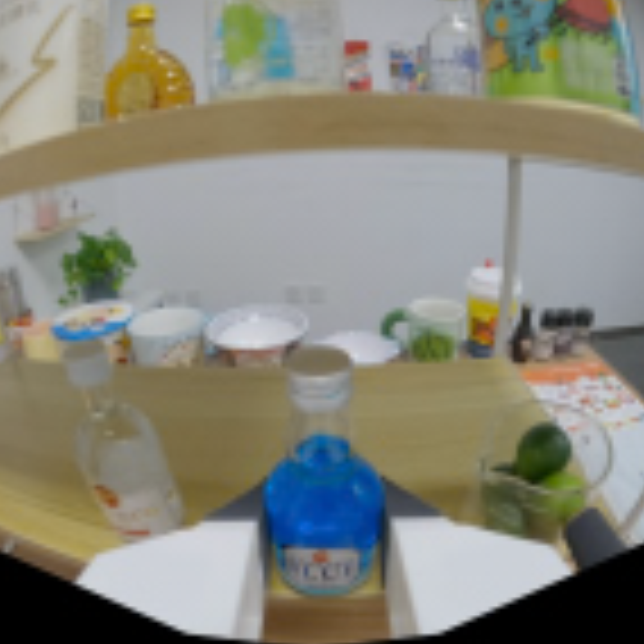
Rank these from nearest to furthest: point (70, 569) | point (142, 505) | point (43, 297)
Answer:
point (142, 505) < point (70, 569) < point (43, 297)

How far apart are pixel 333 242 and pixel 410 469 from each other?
5.912 ft

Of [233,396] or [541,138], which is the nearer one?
[541,138]

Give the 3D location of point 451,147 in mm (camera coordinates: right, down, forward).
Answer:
(25, -33, 69)

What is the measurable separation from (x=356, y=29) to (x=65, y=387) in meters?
1.955

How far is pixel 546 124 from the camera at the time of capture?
0.064 m

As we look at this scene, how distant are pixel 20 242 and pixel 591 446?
160.1 centimetres

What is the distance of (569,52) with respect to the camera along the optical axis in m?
0.068

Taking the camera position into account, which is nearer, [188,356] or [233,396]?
[233,396]

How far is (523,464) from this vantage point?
14.6 centimetres

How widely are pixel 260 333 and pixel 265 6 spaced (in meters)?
0.510

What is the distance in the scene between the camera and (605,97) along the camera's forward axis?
70 mm

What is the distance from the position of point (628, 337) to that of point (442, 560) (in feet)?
9.577

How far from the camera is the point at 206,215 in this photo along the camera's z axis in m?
1.888

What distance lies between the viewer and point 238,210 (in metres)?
1.879

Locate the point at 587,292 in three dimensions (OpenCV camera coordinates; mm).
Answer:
(1637, -150, 2043)

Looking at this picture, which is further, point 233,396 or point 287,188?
point 287,188

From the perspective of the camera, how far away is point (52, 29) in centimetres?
7.6

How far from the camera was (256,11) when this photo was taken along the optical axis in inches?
2.85

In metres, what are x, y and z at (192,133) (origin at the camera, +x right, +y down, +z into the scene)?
(-0.025, -0.036, 0.067)

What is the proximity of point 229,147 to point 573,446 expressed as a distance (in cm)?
18.4

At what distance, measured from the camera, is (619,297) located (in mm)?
2057

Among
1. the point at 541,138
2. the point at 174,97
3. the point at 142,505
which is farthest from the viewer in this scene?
the point at 174,97
